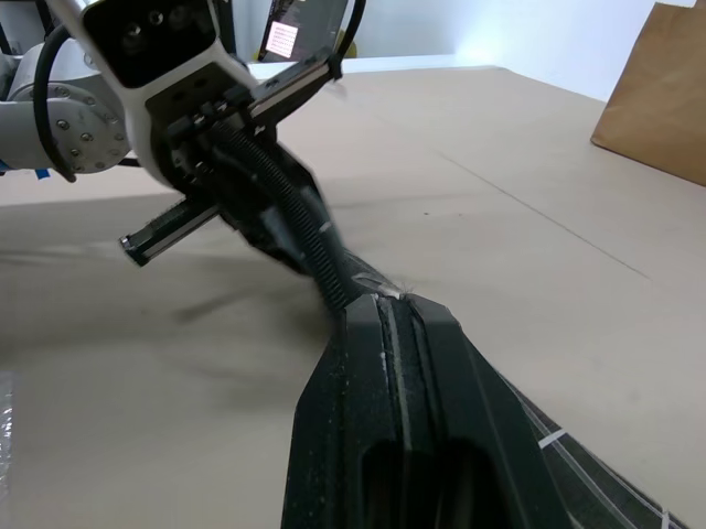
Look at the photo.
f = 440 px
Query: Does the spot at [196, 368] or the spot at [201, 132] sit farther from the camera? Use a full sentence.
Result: From the camera's viewpoint, the farther of the spot at [196, 368] and the spot at [201, 132] is the spot at [196, 368].
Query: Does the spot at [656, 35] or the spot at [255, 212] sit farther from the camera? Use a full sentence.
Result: From the camera's viewpoint, the farther of the spot at [656, 35] and the spot at [255, 212] is the spot at [656, 35].
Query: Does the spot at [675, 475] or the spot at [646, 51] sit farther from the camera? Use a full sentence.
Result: From the camera's viewpoint, the farther of the spot at [675, 475] and the spot at [646, 51] is the spot at [646, 51].
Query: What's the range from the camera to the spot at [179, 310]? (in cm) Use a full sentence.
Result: From where the picture was taken, the spot at [179, 310] is about 23.1 centimetres away.
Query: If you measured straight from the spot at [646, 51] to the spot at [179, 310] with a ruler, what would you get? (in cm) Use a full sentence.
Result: The estimated distance from the spot at [179, 310] to the spot at [646, 51] is 53.0 centimetres.
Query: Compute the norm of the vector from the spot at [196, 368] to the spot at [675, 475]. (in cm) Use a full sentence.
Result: A string stretched from the spot at [196, 368] to the spot at [675, 475] would measure 20.8 centimetres.
